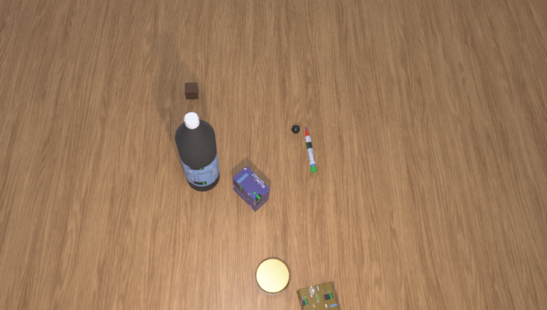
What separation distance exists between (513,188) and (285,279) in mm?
698

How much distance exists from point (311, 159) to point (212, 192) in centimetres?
28.3

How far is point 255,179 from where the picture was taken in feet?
3.57

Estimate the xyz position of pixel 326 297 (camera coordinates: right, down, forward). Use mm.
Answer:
(123, 334, 1021)

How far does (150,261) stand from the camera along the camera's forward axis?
42.06 inches

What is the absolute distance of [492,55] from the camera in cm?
141.8

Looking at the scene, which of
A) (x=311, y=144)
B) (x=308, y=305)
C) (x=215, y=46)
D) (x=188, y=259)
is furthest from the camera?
(x=215, y=46)

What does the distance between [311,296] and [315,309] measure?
1.11 inches

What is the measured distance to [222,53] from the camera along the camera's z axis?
134.9cm

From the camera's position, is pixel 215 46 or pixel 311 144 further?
pixel 215 46

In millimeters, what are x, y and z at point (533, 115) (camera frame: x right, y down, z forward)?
(795, -121, 1329)

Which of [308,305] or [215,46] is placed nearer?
[308,305]

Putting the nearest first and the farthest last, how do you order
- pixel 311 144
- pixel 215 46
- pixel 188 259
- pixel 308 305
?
pixel 308 305
pixel 188 259
pixel 311 144
pixel 215 46

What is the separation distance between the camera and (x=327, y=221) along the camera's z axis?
1.14 metres

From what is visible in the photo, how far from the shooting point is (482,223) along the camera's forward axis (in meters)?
1.17

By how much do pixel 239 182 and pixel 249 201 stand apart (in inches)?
2.53

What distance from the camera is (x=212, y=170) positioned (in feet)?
3.49

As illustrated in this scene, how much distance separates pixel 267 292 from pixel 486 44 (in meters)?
1.07

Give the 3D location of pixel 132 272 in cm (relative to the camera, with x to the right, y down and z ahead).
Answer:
(-34.1, 28.5, 105.4)

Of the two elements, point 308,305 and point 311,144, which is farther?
point 311,144

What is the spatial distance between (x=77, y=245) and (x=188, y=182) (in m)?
0.31

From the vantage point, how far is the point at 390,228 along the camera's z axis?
1145 millimetres

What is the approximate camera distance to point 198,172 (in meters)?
1.04
